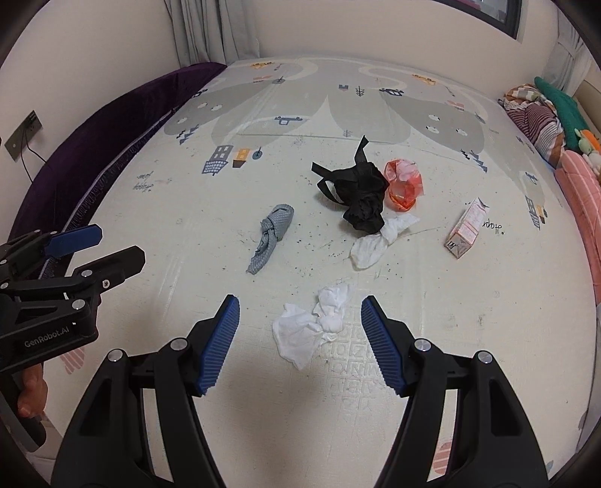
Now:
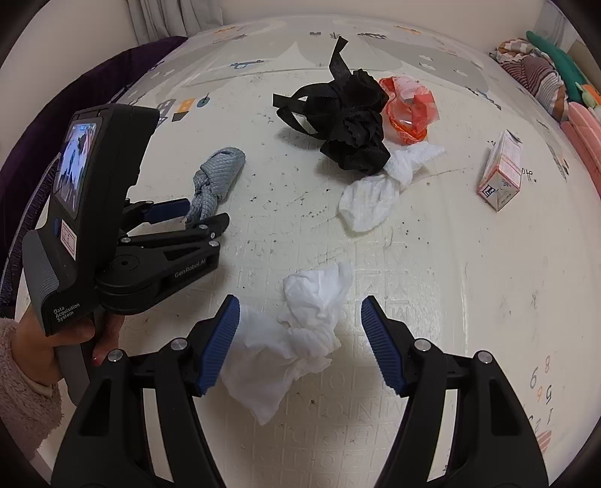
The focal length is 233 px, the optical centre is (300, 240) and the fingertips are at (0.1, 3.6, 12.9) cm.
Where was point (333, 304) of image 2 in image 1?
[343, 305]
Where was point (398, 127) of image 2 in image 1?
[394, 200]
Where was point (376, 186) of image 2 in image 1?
[374, 241]
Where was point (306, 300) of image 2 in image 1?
[330, 302]
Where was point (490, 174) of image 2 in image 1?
[452, 234]
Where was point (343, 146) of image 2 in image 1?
[357, 218]
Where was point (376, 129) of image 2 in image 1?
[378, 206]
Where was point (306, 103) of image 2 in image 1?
[336, 181]
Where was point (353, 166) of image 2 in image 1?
[361, 228]
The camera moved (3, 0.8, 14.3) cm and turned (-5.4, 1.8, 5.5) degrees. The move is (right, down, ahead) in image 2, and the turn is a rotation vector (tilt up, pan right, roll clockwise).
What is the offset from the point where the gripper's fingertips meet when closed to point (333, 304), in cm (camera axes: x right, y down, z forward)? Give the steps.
Match in image 1: (343, 305)
Lens distortion: small
With the camera's turn undone = (343, 305) rotated by (5.4, -1.8, -5.5) degrees = (340, 278)
Disparity in y = 278 - 304 = -26 px
Pixels from centre = 278 - 240 = 38 px
Depth = (focal length × move down - pixels from centre × move ahead) / disparity = (233 × 0.8 - 38 × 14.3) / (-26) = (186.4 - 543.4) / (-26) = -357 / (-26) = 13.7 cm
Right of the camera = (x - centre x) × depth / focal length = (333 - 300) × 13.7 / 233 = 1.9 cm
Down from the camera = (y - centre y) × depth / focal length = (304 - 240) × 13.7 / 233 = 3.8 cm
From the fingertips = (right, down, depth) - fingertips = (1.9, 3.8, 13.7) - (0.1, 3.6, 12.9) = (1.8, 0.2, 0.8) cm
Between the fingers? maybe
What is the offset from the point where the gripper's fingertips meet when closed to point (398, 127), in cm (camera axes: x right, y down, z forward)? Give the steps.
Match in image 1: (394, 200)
Lens distortion: too large to triangulate
Depth by eye ≈ 21.4 cm
Right of the camera ≈ 10.7 cm
Down from the camera ≈ -12.3 cm
From the fingertips = (right, down, depth) - fingertips = (10.7, -12.3, 21.4) - (0.1, 3.6, 12.9) = (10.6, -15.9, 8.5) cm
Between the fingers? no
